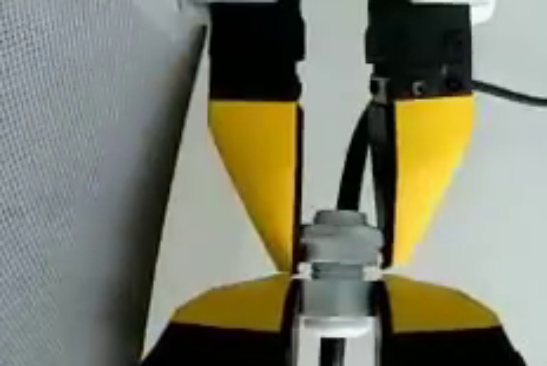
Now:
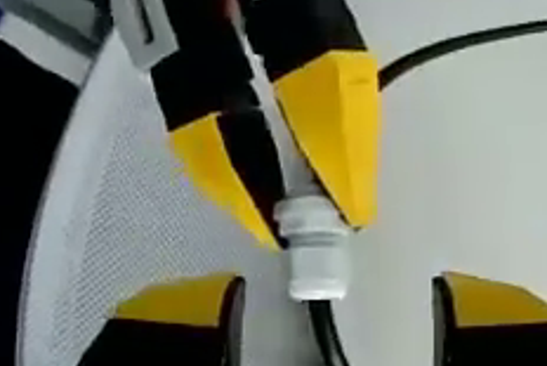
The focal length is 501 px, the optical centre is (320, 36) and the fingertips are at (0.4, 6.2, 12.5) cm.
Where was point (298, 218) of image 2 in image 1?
[348, 249]
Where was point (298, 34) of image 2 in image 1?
[440, 64]
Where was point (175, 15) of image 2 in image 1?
out of view
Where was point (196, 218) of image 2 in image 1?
[40, 130]
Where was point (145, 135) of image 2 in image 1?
[18, 15]
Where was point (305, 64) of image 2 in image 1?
[438, 98]
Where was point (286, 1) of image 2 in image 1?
[437, 18]
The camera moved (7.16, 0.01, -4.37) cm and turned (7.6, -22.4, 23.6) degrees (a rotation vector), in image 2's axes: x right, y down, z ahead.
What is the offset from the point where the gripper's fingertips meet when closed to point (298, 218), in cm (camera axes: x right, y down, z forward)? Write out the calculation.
Same point in image 1: (348, 249)
Lens distortion: noticeable, but triangulation still works here
Corrected for the turn = (348, 249) rotated by (-7.6, 22.4, -23.6) degrees = (689, 289)
Shift in x = 689 - 298 = 391 px
Pixels from centre = 689 - 320 = 369 px
Depth = (focal length * move right - pixels from centre * move ahead) / shift = (501 * 7.16 - 369 * (-4.37)) / 391 = (3587.16 - (-1612.53)) / 391 = 5199.69 / 391 = 13.3 cm
Right of the camera ≈ -0.6 cm
Down from the camera ≈ 5.1 cm
Offset = (right, down, depth) - fingertips = (-0.6, 5.1, 13.3) - (0.4, 6.2, 12.5) = (-1.0, -1.1, 0.8) cm
Would the fingertips close on that exact spot? maybe
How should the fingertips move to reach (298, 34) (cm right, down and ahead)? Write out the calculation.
Same point in image 1: (440, 64)
Lens distortion: small
Corrected for the turn = (440, 64) rotated by (-7.6, 22.4, -23.6) degrees = (696, 35)
Shift in x = 696 - 298 = 398 px
Pixels from centre = 696 - 320 = 376 px
Depth = (focal length * move right - pixels from centre * move ahead) / shift = (501 * 7.16 - 376 * (-4.37)) / 398 = (3587.16 - (-1643.12)) / 398 = 5230.28 / 398 = 13.1 cm
Right of the camera = (x - centre x) * depth / focal length = (298 - 320) * 13.1 / 501 = -0.6 cm
Down from the camera = (y - centre y) * depth / focal length = (34 - 36) * 13.1 / 501 = -0.1 cm
Offset = (right, down, depth) - fingertips = (-0.6, -0.1, 13.1) - (0.4, 6.2, 12.5) = (-1.0, -6.3, 0.6) cm
Would the fingertips close on that exact spot? no
